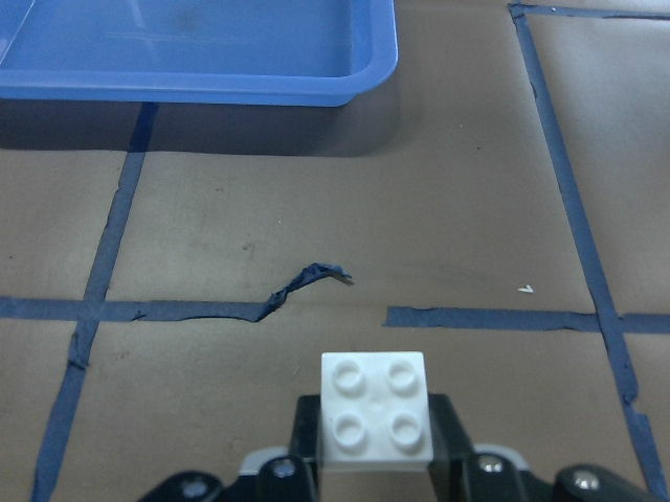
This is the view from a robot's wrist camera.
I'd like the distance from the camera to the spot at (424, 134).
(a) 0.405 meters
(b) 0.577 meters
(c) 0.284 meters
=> c
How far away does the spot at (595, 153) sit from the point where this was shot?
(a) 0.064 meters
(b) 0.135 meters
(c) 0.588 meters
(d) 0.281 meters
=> d
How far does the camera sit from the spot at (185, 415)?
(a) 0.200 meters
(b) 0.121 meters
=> a
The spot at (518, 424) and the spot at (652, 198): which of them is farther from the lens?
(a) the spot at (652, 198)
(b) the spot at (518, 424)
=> a
